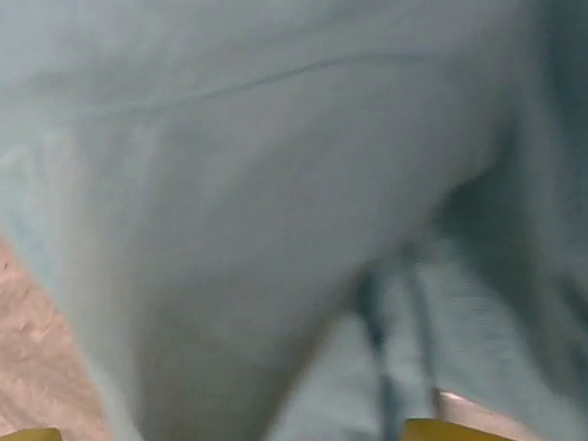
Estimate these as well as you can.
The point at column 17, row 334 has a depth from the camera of 7.9 inches.
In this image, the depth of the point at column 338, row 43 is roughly 4.2 inches.
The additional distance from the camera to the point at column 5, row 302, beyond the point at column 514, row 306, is 2.6 inches.
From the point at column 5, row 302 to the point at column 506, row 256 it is 6.5 inches.
